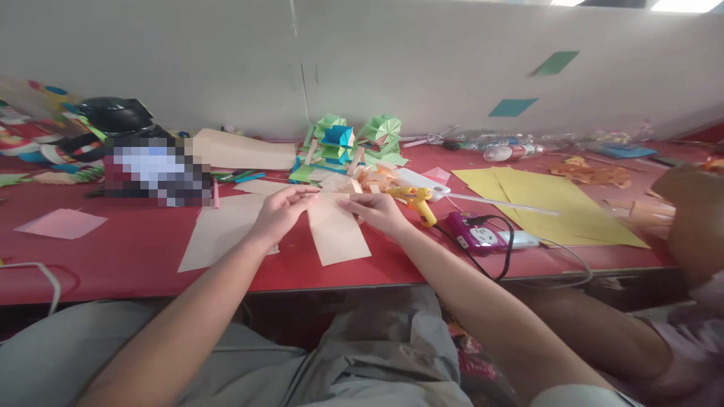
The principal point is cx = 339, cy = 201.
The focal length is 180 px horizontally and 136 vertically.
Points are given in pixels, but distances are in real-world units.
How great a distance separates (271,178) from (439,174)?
436 mm

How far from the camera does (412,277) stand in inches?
11.22

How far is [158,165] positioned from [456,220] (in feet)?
1.91

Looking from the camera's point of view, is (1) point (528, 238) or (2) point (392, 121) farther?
(2) point (392, 121)

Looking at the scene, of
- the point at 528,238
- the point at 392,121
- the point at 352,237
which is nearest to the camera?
the point at 352,237

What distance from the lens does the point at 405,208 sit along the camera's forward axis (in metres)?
0.38

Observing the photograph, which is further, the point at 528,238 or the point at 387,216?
the point at 528,238

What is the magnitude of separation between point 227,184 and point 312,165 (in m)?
0.23

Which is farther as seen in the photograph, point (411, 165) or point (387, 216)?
point (411, 165)

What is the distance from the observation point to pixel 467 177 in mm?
495

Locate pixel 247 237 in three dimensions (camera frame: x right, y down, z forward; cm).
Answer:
(-12.5, 6.4, 24.1)

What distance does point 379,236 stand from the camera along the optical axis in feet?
1.05

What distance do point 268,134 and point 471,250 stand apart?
2.340 feet

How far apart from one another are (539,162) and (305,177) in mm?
747

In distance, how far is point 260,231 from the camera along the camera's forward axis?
23.8cm

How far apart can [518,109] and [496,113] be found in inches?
2.98

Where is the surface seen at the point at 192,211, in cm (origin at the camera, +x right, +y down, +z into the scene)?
(-30.8, 2.6, 37.1)

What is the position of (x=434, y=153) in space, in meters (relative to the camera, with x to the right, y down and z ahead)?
(0.325, -0.222, 0.610)

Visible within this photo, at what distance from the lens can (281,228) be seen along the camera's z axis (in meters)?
0.25

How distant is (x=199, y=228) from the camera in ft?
1.12

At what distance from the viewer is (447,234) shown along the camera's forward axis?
336 millimetres

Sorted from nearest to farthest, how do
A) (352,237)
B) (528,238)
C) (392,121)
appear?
(352,237), (528,238), (392,121)

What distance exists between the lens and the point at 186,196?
37.1 centimetres
